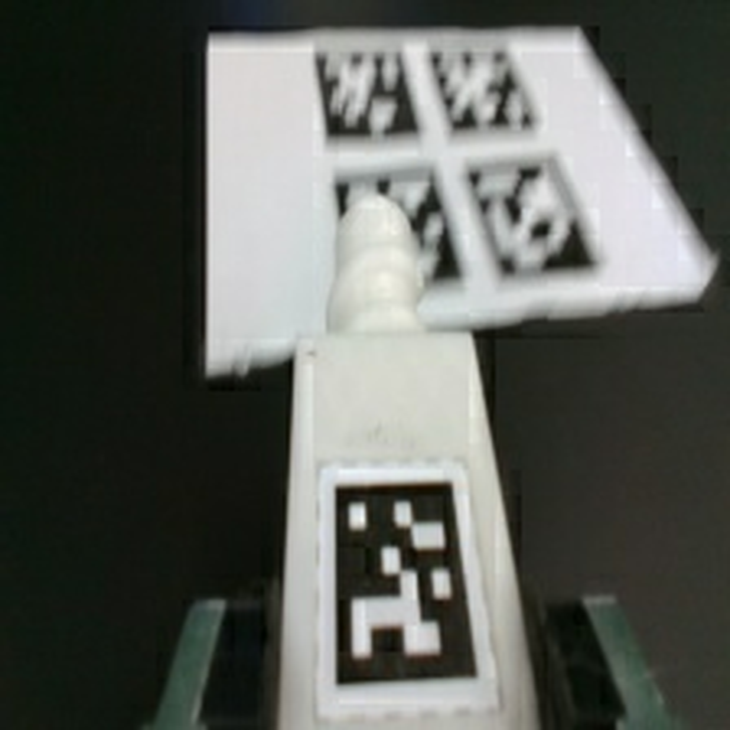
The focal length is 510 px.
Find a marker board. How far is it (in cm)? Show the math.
Pixel: (278, 197)
Edges: (207, 205), (673, 190)
Apparent span = sqrt((673 - 207)^2 + (205 - 190)^2) = 466 px
Physical span: about 21.6 cm
Depth = focal length * physical span / apparent span = 510 * 21.6 / 466 = 23.6 cm
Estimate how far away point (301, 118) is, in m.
0.24
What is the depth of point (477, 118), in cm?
25.8
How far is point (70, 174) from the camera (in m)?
0.21
